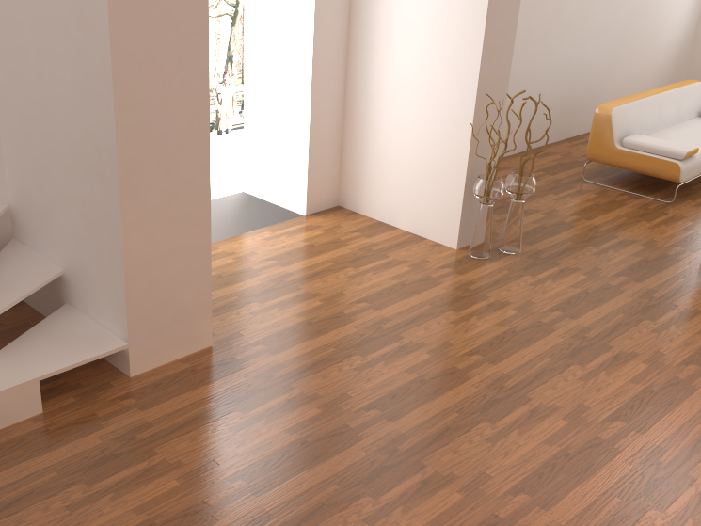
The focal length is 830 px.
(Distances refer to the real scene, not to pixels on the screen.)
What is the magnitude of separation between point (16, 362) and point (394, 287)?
230 centimetres

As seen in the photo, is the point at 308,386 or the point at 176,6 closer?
the point at 176,6

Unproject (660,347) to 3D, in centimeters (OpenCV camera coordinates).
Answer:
(168, 46, 461)

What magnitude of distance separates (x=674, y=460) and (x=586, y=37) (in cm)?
567

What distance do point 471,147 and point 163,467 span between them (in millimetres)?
3072

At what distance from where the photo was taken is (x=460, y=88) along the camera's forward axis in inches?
213

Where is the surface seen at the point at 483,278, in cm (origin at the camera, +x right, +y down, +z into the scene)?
(84, 10, 533)

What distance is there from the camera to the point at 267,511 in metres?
3.15

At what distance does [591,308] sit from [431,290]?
3.09 ft

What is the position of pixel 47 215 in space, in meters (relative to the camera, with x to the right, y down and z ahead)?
(-1.52, -0.24, 4.14)

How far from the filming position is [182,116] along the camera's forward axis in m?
3.72

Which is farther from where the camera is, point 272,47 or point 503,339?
point 272,47

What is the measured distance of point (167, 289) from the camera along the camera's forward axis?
3964 millimetres

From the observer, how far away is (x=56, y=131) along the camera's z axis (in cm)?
385

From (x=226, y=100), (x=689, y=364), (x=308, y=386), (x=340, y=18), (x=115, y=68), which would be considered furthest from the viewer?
(x=226, y=100)

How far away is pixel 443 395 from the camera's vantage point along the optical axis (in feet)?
13.1

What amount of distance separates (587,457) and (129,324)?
2144 mm

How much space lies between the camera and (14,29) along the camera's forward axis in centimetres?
388

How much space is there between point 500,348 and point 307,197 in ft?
7.26

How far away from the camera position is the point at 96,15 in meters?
3.37

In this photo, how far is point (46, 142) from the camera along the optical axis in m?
3.95

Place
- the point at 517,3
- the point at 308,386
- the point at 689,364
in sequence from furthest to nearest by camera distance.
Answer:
the point at 517,3 > the point at 689,364 > the point at 308,386

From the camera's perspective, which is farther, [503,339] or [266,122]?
[266,122]
